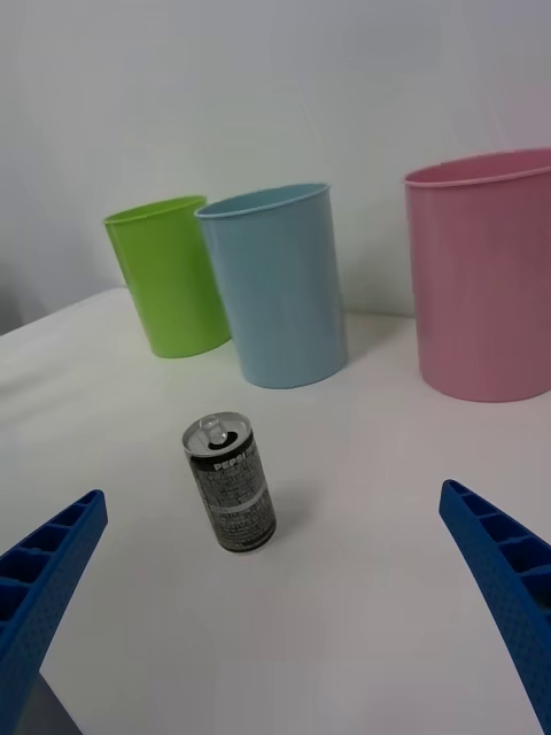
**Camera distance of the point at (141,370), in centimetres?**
71.3cm

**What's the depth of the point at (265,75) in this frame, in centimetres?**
64.8cm

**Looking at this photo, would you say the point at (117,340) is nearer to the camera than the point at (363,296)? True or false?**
false

